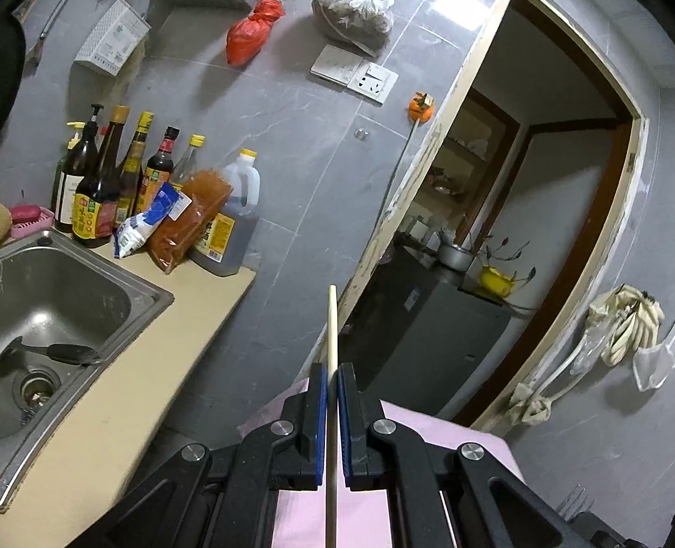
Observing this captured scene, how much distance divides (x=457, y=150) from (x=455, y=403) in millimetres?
1637

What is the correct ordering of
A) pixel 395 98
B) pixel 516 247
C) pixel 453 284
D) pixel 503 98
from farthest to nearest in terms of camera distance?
pixel 503 98 → pixel 516 247 → pixel 453 284 → pixel 395 98

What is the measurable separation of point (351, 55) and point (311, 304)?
58.2 centimetres

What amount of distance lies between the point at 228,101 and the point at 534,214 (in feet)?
4.983

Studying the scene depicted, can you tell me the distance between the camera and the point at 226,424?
803mm

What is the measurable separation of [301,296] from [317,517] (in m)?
0.501

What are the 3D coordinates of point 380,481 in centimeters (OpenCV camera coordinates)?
(1.2, 5.5, 6.1)

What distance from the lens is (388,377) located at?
46.59 inches

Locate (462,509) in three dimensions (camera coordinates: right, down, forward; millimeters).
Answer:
(32, 58, 48)

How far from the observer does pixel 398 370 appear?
1.171m

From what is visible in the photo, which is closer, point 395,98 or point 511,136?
point 395,98

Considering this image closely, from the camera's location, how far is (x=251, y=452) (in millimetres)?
62

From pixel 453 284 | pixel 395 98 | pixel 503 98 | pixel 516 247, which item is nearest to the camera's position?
pixel 395 98

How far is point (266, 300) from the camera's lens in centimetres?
66.4

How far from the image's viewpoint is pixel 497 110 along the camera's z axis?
5.112 ft

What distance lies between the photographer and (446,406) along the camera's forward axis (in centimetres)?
131.8

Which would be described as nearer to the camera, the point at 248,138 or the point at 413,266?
the point at 248,138

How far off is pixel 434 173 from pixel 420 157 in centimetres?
141.3

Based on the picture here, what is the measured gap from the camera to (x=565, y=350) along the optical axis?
0.713 m

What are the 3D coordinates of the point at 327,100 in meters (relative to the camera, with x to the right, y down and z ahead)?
(-0.018, -0.366, 0.520)

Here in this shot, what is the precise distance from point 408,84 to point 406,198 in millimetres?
266

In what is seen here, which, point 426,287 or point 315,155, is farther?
point 426,287

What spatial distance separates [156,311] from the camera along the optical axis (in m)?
0.354
